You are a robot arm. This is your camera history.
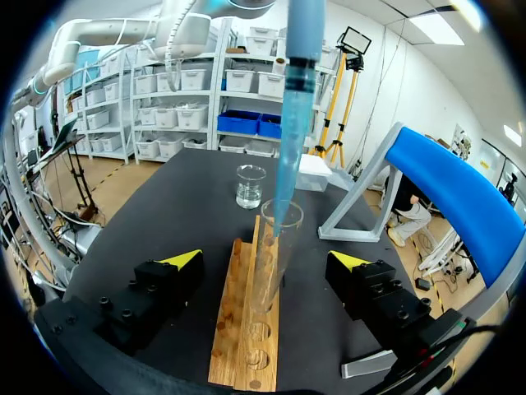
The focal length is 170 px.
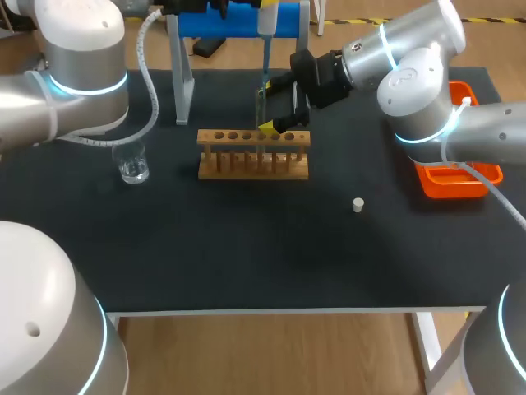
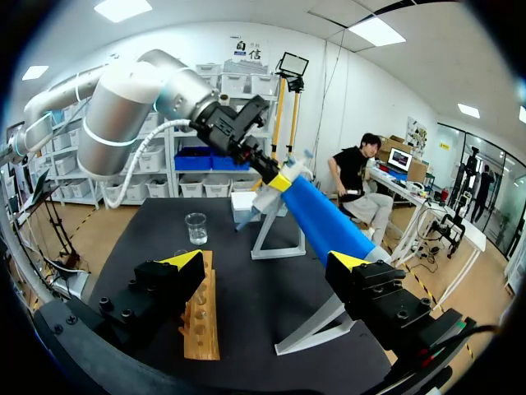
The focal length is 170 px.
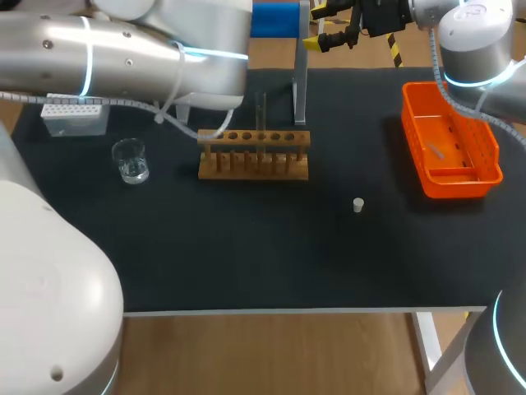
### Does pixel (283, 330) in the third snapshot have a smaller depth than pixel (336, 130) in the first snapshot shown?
yep

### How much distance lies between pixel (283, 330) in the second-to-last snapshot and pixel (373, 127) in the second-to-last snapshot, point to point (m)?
3.43 m

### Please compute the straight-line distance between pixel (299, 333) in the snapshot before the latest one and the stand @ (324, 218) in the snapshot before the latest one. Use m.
0.18 m

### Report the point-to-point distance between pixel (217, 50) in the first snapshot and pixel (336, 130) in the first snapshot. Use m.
1.77 m

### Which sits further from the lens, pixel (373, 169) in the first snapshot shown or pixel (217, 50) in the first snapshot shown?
pixel (217, 50) in the first snapshot shown

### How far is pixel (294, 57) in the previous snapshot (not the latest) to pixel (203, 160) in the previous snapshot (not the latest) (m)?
1.42 m

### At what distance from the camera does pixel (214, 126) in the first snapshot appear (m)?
1.70 m

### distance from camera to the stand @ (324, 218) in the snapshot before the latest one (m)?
0.24 m

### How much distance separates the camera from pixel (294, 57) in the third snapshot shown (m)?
1.28 m

